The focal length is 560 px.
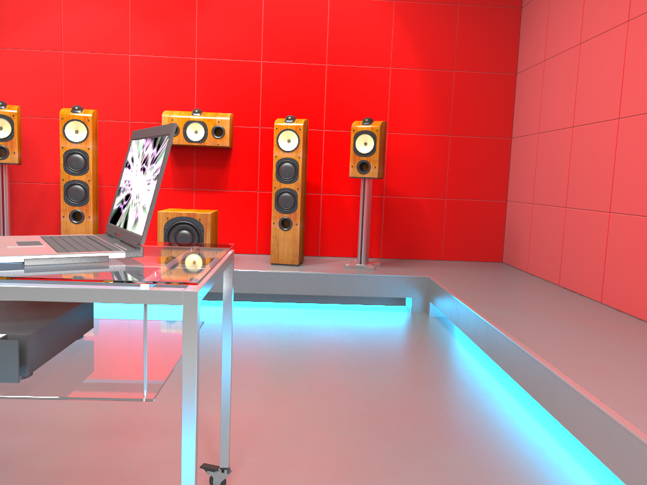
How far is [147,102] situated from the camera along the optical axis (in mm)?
4303

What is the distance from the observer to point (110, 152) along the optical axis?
171 inches

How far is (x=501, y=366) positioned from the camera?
7.83 feet

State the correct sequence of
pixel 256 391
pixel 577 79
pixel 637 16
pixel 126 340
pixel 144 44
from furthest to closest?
pixel 144 44 > pixel 577 79 > pixel 637 16 > pixel 256 391 > pixel 126 340

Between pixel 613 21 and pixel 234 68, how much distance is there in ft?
8.51

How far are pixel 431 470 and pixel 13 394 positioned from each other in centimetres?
122

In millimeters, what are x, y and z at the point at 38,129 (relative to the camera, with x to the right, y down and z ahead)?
(-2184, -868, 4289)

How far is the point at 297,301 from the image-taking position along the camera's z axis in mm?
3933

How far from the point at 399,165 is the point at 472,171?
0.59m

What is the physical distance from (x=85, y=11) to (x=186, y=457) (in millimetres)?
4154

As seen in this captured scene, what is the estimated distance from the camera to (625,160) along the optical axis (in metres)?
2.90

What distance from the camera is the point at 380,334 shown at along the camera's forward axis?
10.5 feet

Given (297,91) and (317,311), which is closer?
(317,311)

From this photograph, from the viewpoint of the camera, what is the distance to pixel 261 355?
2740 mm

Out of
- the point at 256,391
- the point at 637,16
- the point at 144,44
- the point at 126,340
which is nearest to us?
the point at 126,340

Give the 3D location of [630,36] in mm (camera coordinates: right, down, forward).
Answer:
(1587, -1064, 2898)

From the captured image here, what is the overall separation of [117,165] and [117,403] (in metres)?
2.67

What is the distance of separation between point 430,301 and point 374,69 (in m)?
1.89

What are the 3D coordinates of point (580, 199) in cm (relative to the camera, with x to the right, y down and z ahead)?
(154, -26, 335)

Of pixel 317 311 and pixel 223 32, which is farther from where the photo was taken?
pixel 223 32

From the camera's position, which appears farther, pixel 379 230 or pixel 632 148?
pixel 379 230

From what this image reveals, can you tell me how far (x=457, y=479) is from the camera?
167 centimetres

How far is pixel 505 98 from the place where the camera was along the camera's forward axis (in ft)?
14.5
